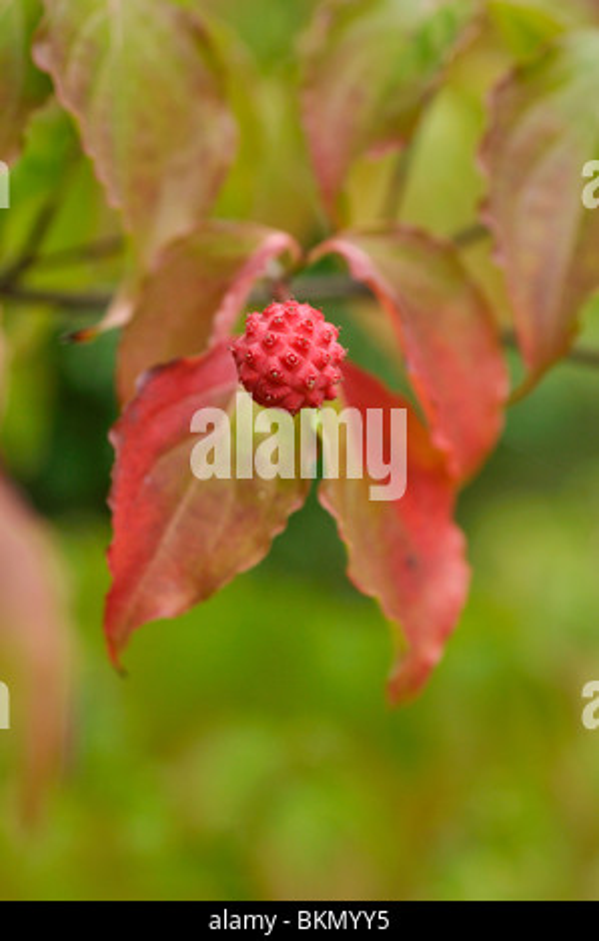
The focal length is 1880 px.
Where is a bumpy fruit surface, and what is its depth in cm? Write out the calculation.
Pixel: (289, 357)
Edges: (251, 315), (327, 399)
Apparent size = √((327 - 251)² + (399 - 315)²) = 113 px
True size ≈ 1.9 cm
Distance from the camera = focal length × true size / apparent size = 1880 × 1.9 / 113 = 31.6 cm
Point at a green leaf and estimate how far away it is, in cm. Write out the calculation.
Pixel: (197, 295)
Edges: (119, 371), (263, 227)
Apparent size = √((263 - 119)² + (371 - 227)²) = 204 px
True size ≈ 4.0 cm
Distance from the camera = focal length × true size / apparent size = 1880 × 4.0 / 204 = 36.9 cm
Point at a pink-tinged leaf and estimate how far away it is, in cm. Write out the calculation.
Pixel: (401, 541)
Edges: (365, 373), (421, 685)
Apparent size = √((421 - 365)² + (685 - 373)²) = 317 px
True size ≈ 6.0 cm
Distance from the camera = focal length × true size / apparent size = 1880 × 6.0 / 317 = 35.6 cm
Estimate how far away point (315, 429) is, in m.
0.337
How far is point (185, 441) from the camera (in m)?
0.334
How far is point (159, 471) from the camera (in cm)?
33.3
